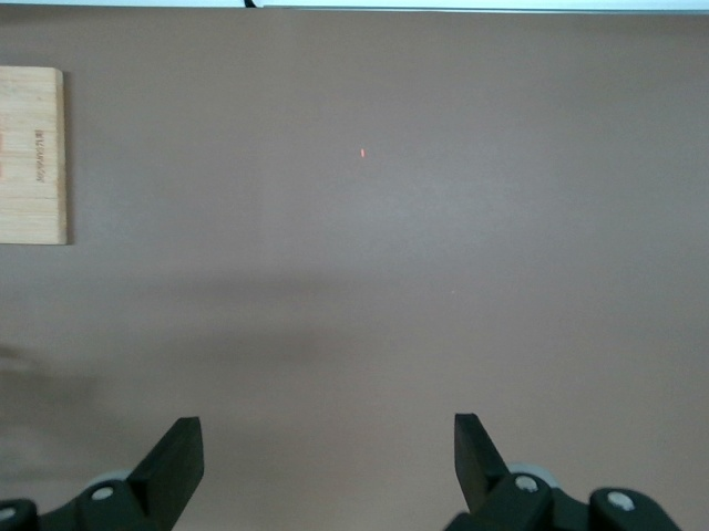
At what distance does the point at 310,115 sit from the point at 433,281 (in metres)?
0.287

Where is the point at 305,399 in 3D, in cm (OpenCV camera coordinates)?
(-7.5, 19.1, 61.7)

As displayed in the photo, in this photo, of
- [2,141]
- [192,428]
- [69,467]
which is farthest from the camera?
[69,467]

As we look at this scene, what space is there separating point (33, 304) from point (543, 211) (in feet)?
2.416

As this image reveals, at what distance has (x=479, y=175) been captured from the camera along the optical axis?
1.946ft

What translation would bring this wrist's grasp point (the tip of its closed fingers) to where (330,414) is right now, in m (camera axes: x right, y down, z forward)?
(-0.028, 0.153, 0.454)

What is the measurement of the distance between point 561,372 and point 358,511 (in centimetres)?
35.9

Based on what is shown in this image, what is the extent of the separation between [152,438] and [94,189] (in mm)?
368

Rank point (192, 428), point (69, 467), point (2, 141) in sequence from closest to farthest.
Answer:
point (192, 428)
point (2, 141)
point (69, 467)

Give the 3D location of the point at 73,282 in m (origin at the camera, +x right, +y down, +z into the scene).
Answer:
(-0.405, 0.022, 0.607)

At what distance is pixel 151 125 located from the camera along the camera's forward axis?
592 mm

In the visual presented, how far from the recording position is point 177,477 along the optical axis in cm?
12.9

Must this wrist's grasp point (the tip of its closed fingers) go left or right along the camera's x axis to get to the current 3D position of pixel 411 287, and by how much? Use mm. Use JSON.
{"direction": "right", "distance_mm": 87}

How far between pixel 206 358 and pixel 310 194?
279 millimetres

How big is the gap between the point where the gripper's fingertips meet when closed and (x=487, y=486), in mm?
68

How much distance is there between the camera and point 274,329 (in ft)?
2.002

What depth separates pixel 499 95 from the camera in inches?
23.05

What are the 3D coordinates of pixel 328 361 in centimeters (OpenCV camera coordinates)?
(-4.1, 13.4, 61.3)

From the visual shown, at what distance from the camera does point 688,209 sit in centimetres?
59.4

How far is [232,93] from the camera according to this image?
0.588 meters

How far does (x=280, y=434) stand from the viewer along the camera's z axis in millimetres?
620

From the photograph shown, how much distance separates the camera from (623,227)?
0.597m

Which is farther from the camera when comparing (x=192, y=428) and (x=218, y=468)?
(x=218, y=468)

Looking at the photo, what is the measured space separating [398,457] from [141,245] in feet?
1.570

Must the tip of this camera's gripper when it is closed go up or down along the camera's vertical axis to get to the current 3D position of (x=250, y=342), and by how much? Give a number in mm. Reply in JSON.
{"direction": "down", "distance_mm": 48}

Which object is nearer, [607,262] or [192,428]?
[192,428]
